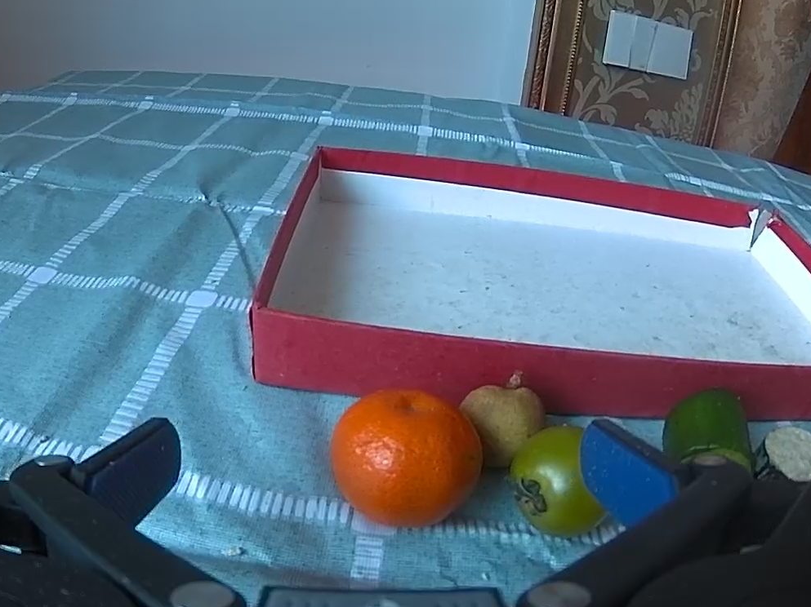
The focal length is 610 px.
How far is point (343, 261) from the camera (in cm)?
30.9
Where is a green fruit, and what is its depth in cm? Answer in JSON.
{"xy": [552, 498], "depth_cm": 16.1}
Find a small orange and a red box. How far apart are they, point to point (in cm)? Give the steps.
Small orange: pixel (407, 453), depth ≈ 15.8 cm
Red box: pixel (443, 276), depth ≈ 30.6 cm
Offset across the image ≈ 5.3 cm
Depth offset = 30.6 - 15.8 = 14.8 cm
Total distance = sqrt(offset across the image^2 + depth offset^2) = sqrt(5.3^2 + 14.8^2) = 15.7 cm
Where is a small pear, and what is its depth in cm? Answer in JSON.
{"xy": [506, 413], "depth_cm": 18.9}
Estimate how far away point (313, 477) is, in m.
0.185
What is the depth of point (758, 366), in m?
0.204
